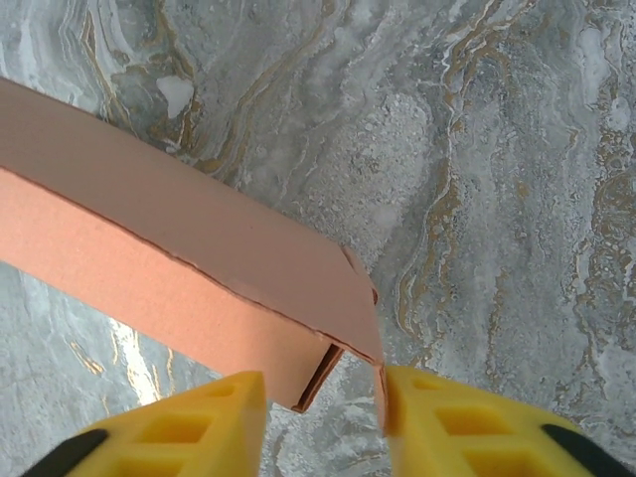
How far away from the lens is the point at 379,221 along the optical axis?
206 millimetres

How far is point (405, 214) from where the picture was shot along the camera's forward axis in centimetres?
20.6

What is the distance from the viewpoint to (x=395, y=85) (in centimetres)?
20.3

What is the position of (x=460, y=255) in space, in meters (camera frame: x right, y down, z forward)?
(0.076, 0.009, 0.207)

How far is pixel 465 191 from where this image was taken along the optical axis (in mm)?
206

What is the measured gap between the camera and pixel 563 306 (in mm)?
209

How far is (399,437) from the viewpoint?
0.07m

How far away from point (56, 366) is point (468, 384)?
8.78 inches

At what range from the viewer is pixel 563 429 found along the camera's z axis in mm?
62

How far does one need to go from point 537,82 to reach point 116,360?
26.9 cm

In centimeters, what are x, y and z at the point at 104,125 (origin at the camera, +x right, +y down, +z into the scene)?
(-10.7, -5.7, 19.2)

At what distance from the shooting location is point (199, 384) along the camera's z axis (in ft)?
0.68

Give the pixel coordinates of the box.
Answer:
(179, 248)

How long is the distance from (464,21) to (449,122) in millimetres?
54

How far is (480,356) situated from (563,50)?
0.555ft

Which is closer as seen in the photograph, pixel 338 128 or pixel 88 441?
pixel 88 441

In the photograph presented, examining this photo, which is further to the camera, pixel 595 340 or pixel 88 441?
pixel 595 340
